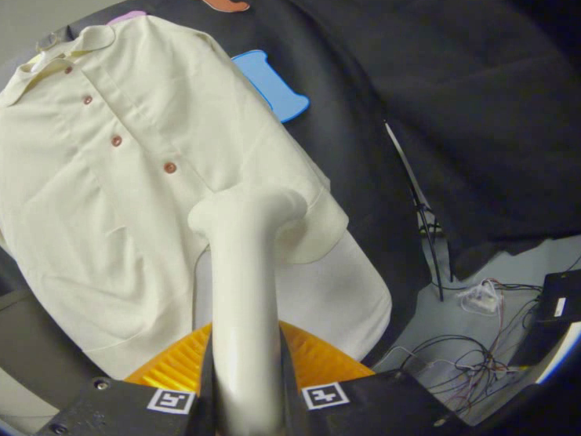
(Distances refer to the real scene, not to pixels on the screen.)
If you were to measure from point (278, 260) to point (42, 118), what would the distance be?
402 mm

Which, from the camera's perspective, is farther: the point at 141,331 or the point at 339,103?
the point at 339,103

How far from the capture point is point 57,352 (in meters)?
0.174

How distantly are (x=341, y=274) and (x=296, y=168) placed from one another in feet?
0.532

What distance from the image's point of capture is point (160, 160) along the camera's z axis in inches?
10.43

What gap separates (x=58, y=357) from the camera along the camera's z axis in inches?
6.68

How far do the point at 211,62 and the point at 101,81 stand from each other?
0.165 metres

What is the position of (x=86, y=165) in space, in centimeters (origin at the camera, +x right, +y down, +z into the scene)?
(-23.9, -7.4, 23.0)

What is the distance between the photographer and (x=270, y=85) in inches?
26.23

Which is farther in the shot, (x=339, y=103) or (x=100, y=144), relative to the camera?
(x=339, y=103)

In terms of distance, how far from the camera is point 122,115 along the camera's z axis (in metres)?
0.251

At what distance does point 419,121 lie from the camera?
2.435ft

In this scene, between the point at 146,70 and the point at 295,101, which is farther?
the point at 295,101

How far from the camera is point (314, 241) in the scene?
0.306 meters

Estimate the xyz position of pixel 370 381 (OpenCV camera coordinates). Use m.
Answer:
(0.032, 0.066, 0.071)

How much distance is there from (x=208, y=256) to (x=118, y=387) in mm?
227

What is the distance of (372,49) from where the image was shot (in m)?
0.676

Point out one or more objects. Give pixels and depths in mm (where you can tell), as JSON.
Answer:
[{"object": "black box", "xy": [568, 294]}, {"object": "cream short-sleeved shirt", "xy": [110, 184], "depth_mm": 239}, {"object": "garment steamer", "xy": [243, 302], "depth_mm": 117}, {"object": "thin black rod", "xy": [433, 258]}, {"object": "dark grey panel", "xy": [16, 341]}]
